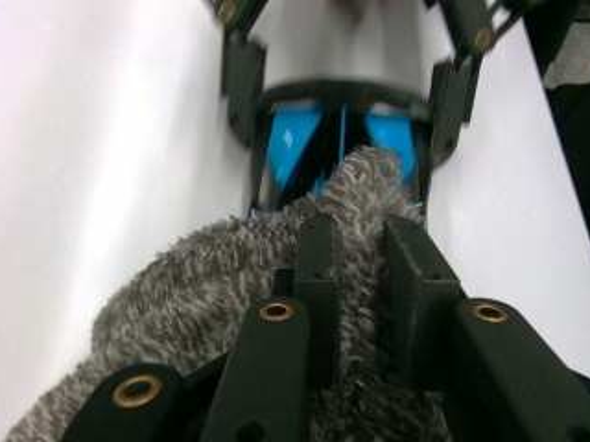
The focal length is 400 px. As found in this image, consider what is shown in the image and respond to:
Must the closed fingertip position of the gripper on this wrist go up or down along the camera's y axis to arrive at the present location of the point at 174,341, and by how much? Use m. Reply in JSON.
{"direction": "down", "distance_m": 0.019}

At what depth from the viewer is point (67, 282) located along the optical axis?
0.521 feet

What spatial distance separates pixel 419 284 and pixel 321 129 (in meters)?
0.09

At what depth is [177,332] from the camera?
0.09 metres

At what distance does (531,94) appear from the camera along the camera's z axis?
18.4cm

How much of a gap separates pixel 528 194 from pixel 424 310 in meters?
0.13

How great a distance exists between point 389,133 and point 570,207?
0.288ft

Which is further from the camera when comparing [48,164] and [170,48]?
[170,48]

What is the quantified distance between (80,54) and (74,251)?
0.345 feet

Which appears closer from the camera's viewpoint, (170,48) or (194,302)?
(194,302)

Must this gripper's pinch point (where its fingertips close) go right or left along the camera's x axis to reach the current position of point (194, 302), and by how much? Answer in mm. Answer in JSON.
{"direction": "left", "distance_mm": 40}

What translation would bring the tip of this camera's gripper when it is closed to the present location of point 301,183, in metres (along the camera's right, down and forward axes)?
(-0.015, -0.020, 0.023)

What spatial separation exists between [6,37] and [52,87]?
44 mm

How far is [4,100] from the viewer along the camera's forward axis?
0.20 meters

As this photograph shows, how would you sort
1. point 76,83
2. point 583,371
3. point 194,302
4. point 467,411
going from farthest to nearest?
point 76,83
point 583,371
point 194,302
point 467,411

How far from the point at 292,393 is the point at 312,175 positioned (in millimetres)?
98

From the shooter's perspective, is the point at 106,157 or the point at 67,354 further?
the point at 106,157

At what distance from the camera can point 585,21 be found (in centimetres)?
106.2

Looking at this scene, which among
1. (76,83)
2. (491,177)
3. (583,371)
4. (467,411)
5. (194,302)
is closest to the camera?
(467,411)

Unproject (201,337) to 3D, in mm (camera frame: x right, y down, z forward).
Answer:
(-20, 26, 90)

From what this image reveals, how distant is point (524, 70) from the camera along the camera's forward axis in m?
0.19

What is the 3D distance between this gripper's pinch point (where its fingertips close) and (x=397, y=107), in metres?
0.06

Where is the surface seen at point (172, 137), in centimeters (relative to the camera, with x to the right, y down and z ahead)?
(-5.4, -3.8, 18.3)

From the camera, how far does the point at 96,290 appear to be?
6.18 inches

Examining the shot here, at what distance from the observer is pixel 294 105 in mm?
149

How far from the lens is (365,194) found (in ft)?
0.29

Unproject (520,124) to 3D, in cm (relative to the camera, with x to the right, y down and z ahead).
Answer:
(10.5, -4.5, 17.7)
